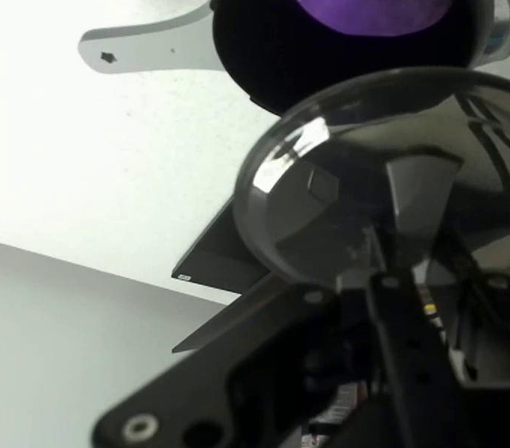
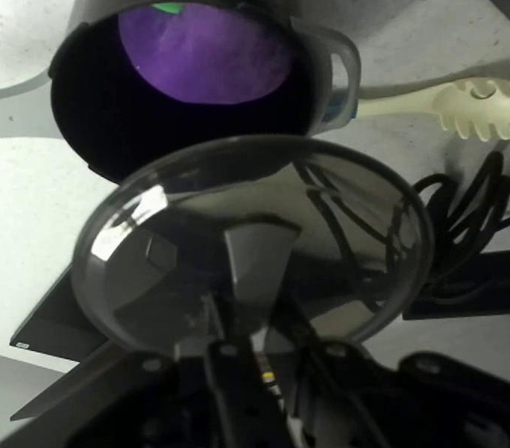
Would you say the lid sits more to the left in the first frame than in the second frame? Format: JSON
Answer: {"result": "no"}
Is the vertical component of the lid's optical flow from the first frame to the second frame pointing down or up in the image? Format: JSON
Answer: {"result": "down"}
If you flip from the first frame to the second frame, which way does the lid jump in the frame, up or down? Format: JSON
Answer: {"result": "down"}
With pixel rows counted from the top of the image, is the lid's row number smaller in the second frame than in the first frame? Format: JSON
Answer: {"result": "no"}
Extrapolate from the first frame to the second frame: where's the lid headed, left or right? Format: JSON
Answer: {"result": "left"}
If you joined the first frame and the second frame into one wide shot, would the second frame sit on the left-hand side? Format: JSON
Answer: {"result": "no"}
